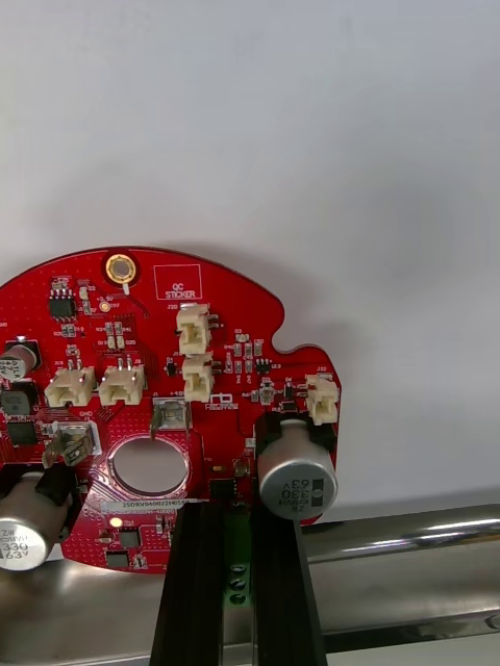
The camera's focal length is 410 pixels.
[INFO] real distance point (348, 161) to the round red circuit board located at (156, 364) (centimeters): 6.6
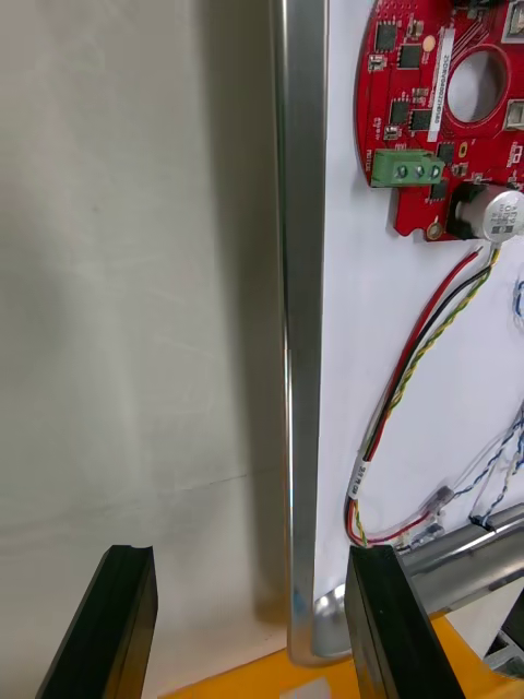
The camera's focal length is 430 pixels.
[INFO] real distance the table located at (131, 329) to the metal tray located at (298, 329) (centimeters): 5.1
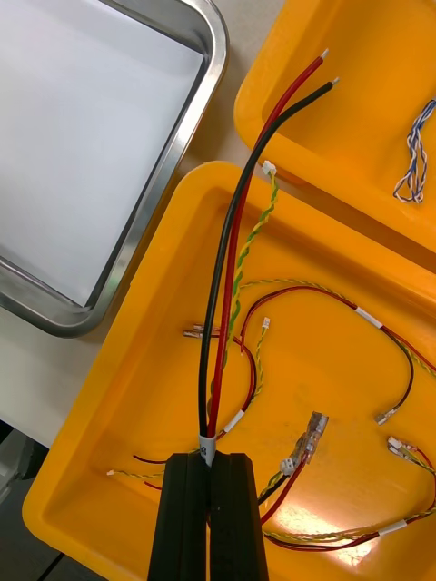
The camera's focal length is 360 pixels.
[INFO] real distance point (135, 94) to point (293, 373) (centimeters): 24.6
